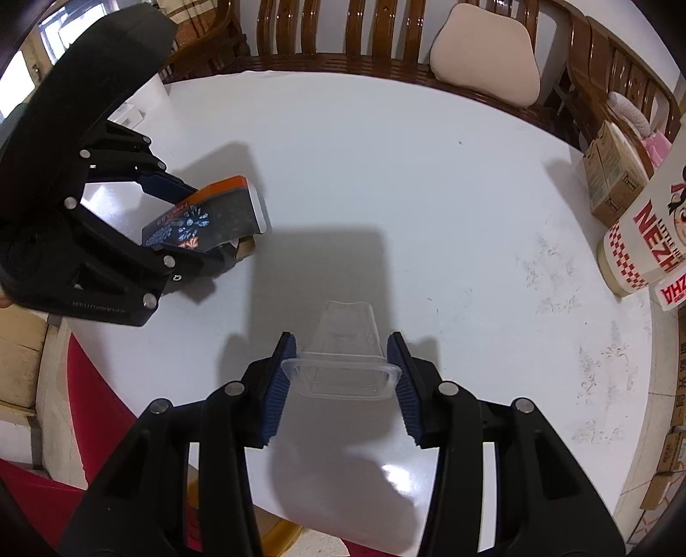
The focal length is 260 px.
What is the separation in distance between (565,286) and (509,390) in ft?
0.337

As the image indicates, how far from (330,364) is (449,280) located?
11.0 centimetres

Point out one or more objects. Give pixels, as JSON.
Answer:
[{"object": "checked tub", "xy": [639, 253]}]

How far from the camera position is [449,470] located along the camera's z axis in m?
0.044

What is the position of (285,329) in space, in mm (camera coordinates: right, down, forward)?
(-37, 35, 164)

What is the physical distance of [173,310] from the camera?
0.567 feet

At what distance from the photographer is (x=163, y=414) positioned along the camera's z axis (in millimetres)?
58

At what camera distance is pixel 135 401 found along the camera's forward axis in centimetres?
14.5

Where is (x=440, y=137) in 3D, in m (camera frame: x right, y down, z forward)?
(0.103, -0.144, 0.236)

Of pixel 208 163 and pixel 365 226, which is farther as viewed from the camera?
pixel 208 163

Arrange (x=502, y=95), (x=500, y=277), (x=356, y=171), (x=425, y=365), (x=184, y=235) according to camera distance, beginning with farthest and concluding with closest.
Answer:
(x=502, y=95) → (x=356, y=171) → (x=500, y=277) → (x=184, y=235) → (x=425, y=365)

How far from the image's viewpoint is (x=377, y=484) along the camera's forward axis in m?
0.121

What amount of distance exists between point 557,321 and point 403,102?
28.9cm

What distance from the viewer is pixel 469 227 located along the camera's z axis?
0.617ft

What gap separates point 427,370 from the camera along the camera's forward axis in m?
0.087

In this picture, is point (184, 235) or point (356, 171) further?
point (356, 171)

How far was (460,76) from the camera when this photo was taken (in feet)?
2.145

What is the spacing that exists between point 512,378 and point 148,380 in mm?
264
